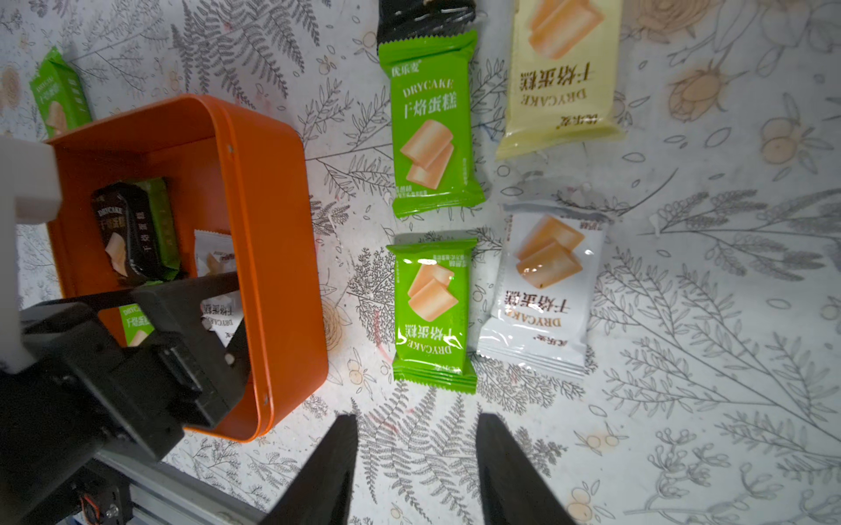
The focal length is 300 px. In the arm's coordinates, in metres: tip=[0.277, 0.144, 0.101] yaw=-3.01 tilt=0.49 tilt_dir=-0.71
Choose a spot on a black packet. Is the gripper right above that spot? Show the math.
Black packet: pixel (410, 19)
Spot straight below the gripper: (461, 347)
Gap right in the image: about -0.029 m
Gap up in the image: about 0.159 m
Image right, in the arm's axes = (cos(yaw), sin(yaw)) = (cos(-3.01), sin(-3.01)) = (-0.991, -0.131)
Image up, in the arm's axes = (-sin(yaw), cos(yaw)) = (0.131, -0.991)
Move = gap right * image right + gap up * image up = -0.029 * (-0.991, -0.131) + 0.159 * (0.131, -0.991) = (0.050, -0.154) m
Goal = tip + move = (0.277, 0.144) + (0.050, -0.154) = (0.327, -0.010) m
Distance to move = sqrt(0.050^2 + (-0.154)^2) = 0.162 m
Lined up (within 0.02 m)? 0.162 >= 0.02, so no
